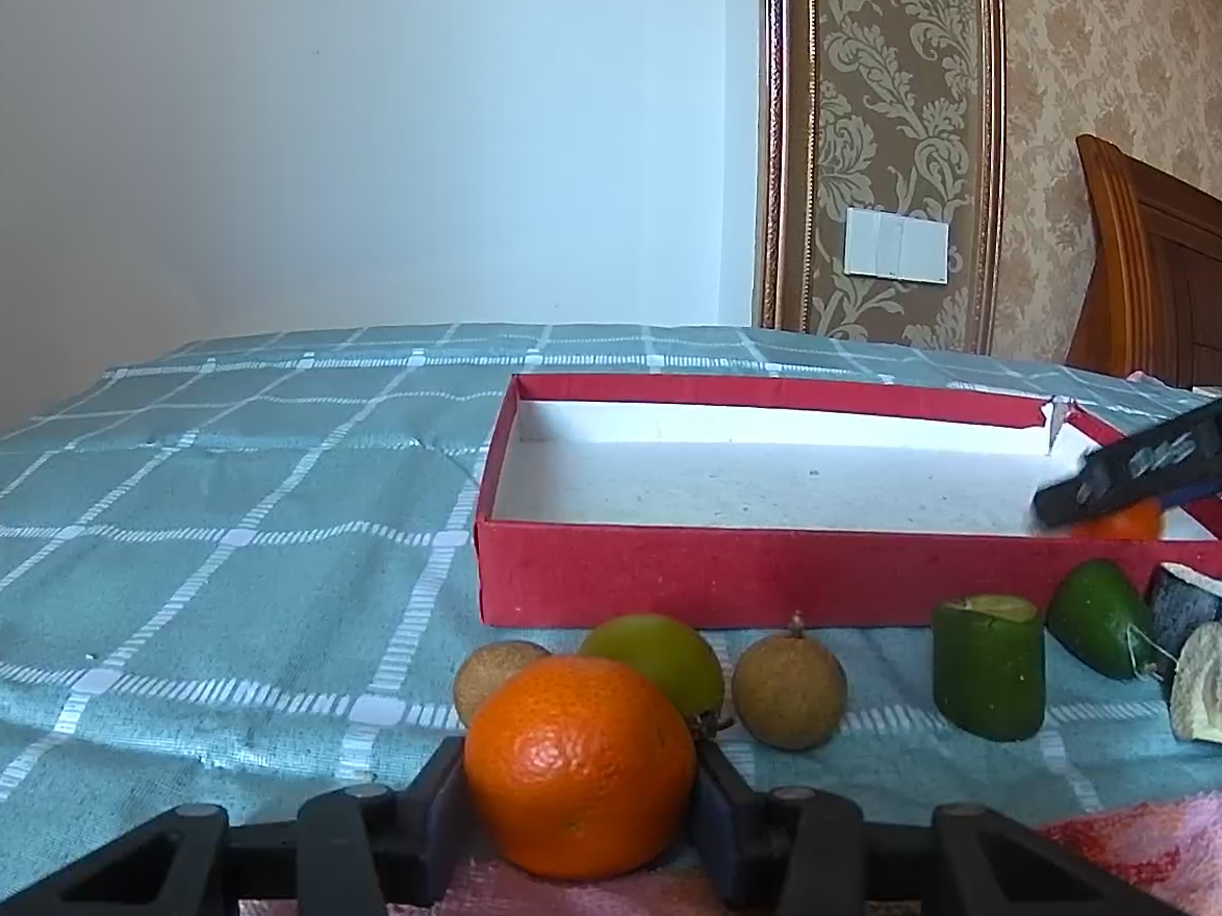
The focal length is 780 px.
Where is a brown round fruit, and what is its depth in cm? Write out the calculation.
Pixel: (787, 681)
Edges: (749, 729), (832, 653)
Size in the image = sqrt((832 - 749)**2 + (729 - 653)**2) = 113 px
Actual size ~ 2.7 cm
Distance from the camera = focal length * actual size / size in the image = 780 * 2.7 / 113 = 18.6 cm
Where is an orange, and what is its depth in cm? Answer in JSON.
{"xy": [579, 756], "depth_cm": 12.2}
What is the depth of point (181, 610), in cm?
23.5
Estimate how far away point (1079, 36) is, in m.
0.876
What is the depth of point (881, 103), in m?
0.830
